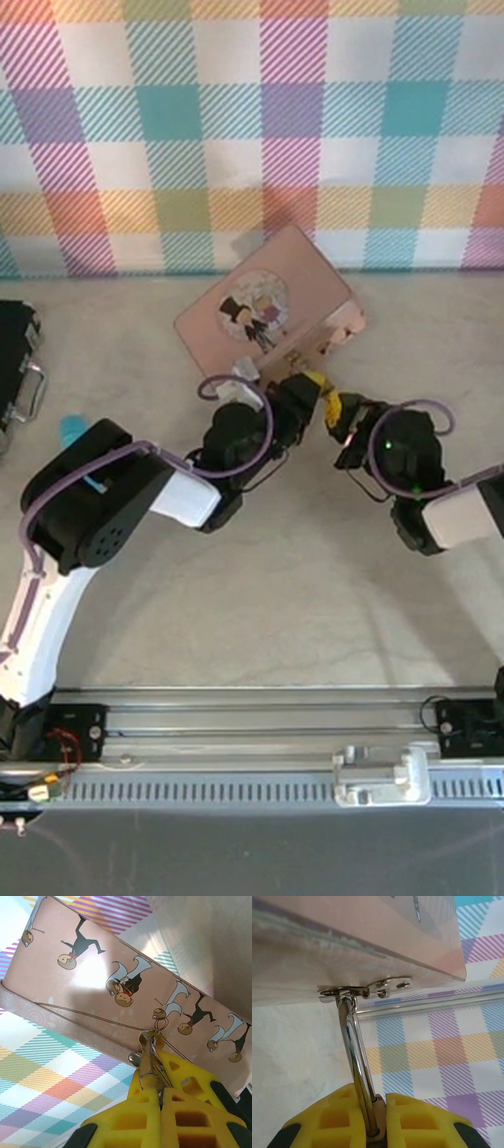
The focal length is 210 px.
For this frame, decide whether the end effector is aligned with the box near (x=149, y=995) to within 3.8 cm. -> yes
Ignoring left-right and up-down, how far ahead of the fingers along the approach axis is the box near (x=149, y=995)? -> Around 8 cm to go.
